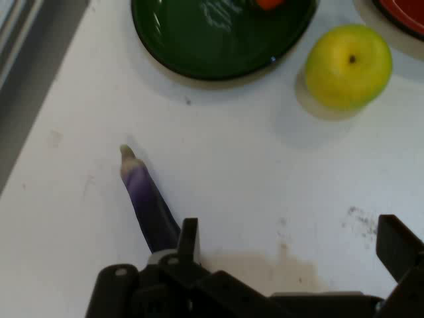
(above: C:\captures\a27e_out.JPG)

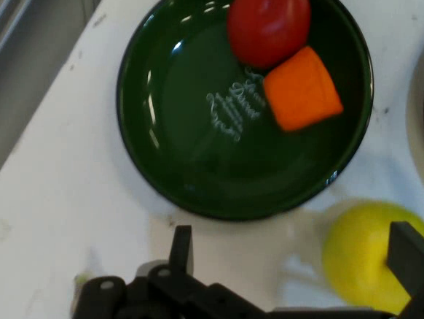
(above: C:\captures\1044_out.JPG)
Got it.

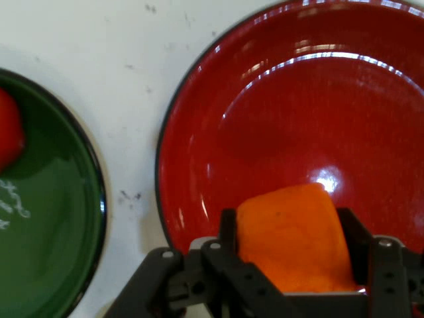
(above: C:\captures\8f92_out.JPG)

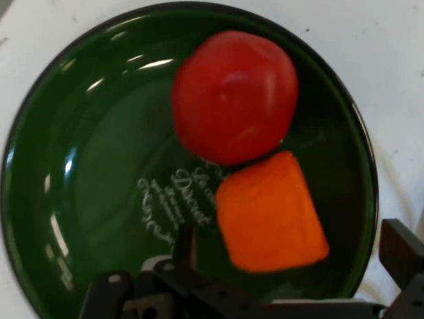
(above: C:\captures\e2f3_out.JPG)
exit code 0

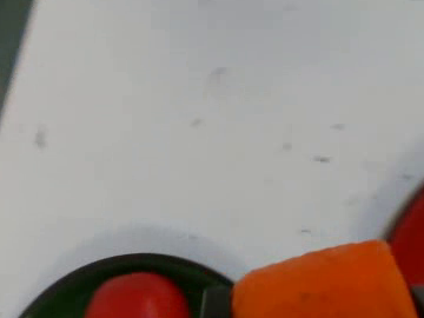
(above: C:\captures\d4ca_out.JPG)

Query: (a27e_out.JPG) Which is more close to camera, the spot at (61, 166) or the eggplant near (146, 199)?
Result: eggplant near (146, 199)
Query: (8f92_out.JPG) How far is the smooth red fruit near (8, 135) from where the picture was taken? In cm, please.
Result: 28.1
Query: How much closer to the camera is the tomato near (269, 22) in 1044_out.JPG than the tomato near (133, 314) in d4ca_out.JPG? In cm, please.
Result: 5.5
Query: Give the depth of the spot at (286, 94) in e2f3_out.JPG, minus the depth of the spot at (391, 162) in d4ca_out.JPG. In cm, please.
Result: -25.5
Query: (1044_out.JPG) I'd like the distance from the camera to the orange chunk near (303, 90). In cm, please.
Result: 34.9
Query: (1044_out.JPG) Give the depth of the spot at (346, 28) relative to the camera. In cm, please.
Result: 37.5
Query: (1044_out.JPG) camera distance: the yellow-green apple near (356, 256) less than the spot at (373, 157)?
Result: yes
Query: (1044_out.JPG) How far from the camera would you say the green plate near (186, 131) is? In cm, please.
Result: 42.1
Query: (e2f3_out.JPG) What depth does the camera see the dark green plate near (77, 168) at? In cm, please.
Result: 27.9
